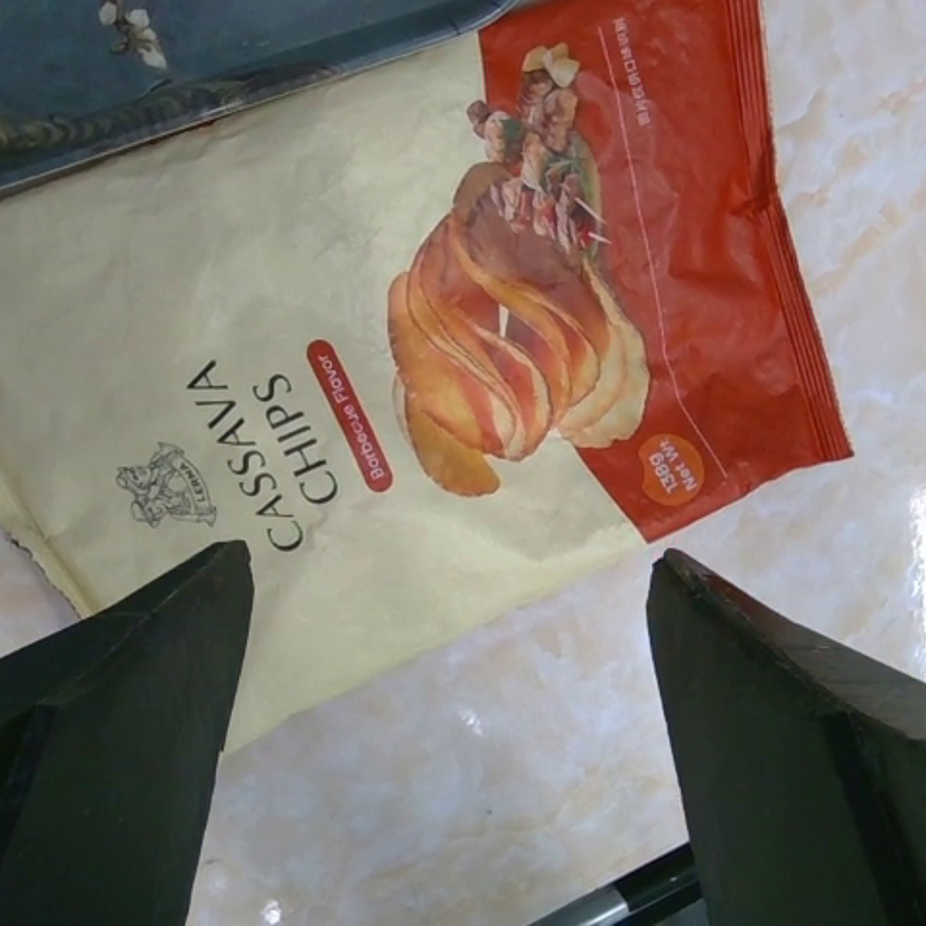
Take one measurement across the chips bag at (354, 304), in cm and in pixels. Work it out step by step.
True span ≈ 18.0 cm
Opposite edges: (283, 102), (468, 628)
Span in the image = √((468 - 283)² + (628 - 102)²) = 558 px
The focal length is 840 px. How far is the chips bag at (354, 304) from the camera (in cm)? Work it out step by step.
Distance from the camera = focal length · true span / span in the image = 840 · 18.0 / 558 = 27.1 cm
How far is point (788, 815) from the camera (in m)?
0.088
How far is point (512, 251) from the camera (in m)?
0.271
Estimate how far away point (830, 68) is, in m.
0.303
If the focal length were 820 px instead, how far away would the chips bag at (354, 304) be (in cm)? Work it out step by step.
Distance from the camera = focal length · true span / span in the image = 820 · 18.0 / 558 = 26.5 cm
